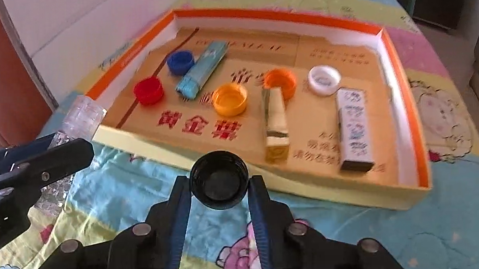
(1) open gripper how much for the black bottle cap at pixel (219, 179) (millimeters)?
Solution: 31 mm
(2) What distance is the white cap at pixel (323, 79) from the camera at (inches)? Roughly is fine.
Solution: 9 in
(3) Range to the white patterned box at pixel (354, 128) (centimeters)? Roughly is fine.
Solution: 17 cm
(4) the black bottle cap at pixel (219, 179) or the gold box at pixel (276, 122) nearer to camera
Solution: The black bottle cap
